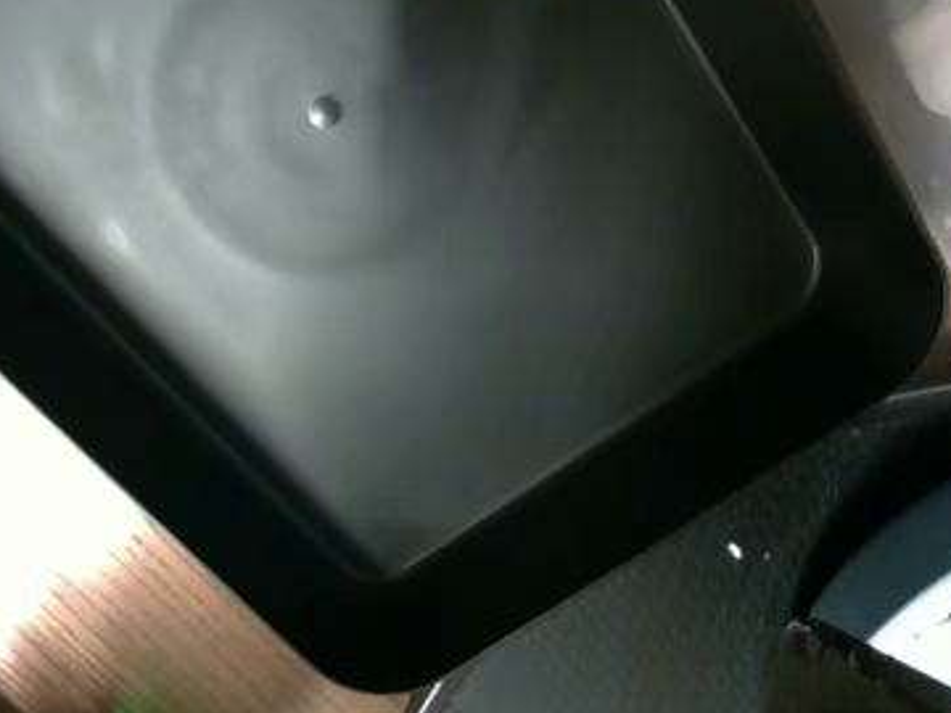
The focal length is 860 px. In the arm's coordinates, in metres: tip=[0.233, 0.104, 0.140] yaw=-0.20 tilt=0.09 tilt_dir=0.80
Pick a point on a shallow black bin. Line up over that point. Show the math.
Shallow black bin: at (302, 204)
Going straight down, the gripper lands at: (332, 283)
Gap right in the image ≈ -0.008 m
Gap up in the image ≈ 0.022 m
Image right, in the arm's axes = (cos(yaw), sin(yaw)) = (cos(-0.20), sin(-0.20)) = (0.980, -0.199)
Image up, in the arm's axes = (-sin(yaw), cos(yaw)) = (0.199, 0.980)
Move = gap right × image right + gap up × image up = -0.008 × (0.980, -0.199) + 0.022 × (0.199, 0.980) = (-0.003, 0.023) m
New position = tip + move = (0.233, 0.104) + (-0.003, 0.023) = (0.230, 0.127) m
Distance to move = √((-0.003)² + 0.023²) = 0.023 m
Lined up before moving (within 0.02 m)? 0.023 ≥ 0.02, so no
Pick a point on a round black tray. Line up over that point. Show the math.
Round black tray: at (622, 709)
Going straight down, the gripper lands at: (332, 283)
Gap right in the image ≈ 0.101 m
Gap up in the image ≈ -0.151 m
Image right, in the arm's axes = (cos(yaw), sin(yaw)) = (cos(-0.20), sin(-0.20)) = (0.980, -0.199)
Image up, in the arm's axes = (-sin(yaw), cos(yaw)) = (0.199, 0.980)
Move = gap right × image right + gap up × image up = 0.101 × (0.980, -0.199) + (-0.151) × (0.199, 0.980) = (0.069, -0.168) m
New position = tip + move = (0.233, 0.104) + (0.069, -0.168) = (0.302, -0.064) m
Distance to move = √(0.069² + (-0.168)²) = 0.182 m
Lined up before moving (within 0.02 m)? 0.182 ≥ 0.02, so no
